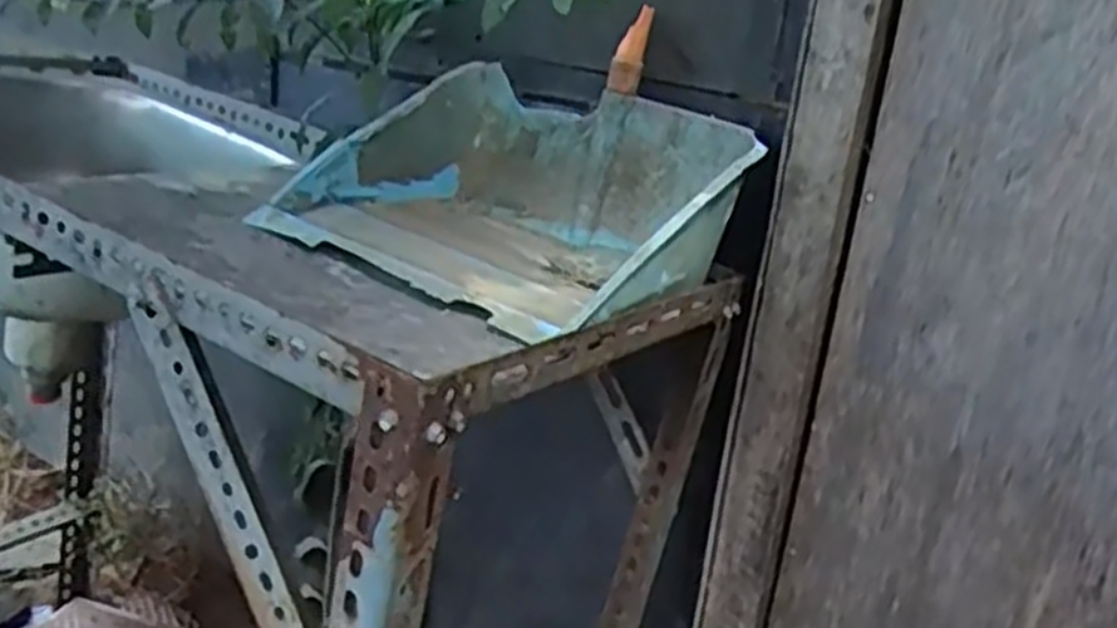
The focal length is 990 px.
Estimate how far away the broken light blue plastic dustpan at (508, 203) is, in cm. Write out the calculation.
Opposite edges: (248, 224), (764, 146)
Real size ≈ 40.3 cm
Size in the image = √((764 - 248)² + (224 - 146)²) = 522 px
Distance = focal length × real size / size in the image = 990 × 40.3 / 522 = 76.4 cm
